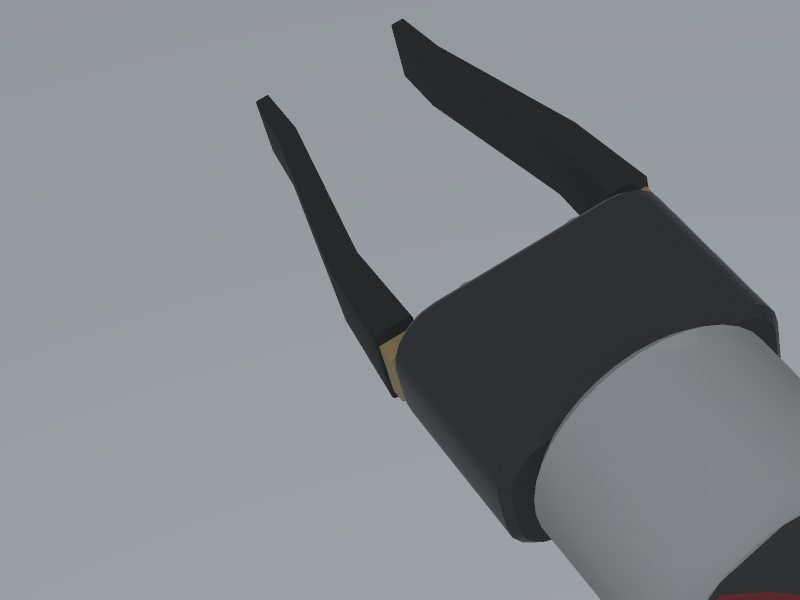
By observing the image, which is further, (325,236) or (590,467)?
(325,236)

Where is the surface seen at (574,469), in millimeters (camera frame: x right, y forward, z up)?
(42, 499, -41)

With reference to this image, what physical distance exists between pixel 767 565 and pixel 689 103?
48.5 cm

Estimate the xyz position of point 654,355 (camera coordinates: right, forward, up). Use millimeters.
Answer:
(61, 500, -13)

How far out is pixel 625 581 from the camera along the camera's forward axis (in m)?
0.49

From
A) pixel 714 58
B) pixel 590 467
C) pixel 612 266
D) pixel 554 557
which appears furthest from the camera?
pixel 714 58

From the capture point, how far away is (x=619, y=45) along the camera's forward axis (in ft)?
3.07

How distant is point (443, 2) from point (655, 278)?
439mm

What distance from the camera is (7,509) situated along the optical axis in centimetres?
80.0

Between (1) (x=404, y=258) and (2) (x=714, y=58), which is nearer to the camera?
(1) (x=404, y=258)

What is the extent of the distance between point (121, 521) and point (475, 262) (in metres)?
0.18

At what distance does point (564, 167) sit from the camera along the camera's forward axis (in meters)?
0.58

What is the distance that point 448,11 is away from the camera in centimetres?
94.5

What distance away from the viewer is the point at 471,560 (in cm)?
79.0

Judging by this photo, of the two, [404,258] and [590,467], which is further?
[404,258]

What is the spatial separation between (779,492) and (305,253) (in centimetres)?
42.4

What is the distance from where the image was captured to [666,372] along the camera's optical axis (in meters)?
0.50

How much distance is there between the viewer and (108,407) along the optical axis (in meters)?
0.83

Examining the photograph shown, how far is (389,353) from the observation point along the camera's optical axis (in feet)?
1.80

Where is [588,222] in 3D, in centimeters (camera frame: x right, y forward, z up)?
(5.0, 54.7, 2.0)

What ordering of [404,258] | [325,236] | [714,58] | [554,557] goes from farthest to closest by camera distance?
[714,58]
[404,258]
[554,557]
[325,236]

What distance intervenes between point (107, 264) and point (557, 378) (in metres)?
0.39

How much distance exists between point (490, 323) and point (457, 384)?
19 millimetres
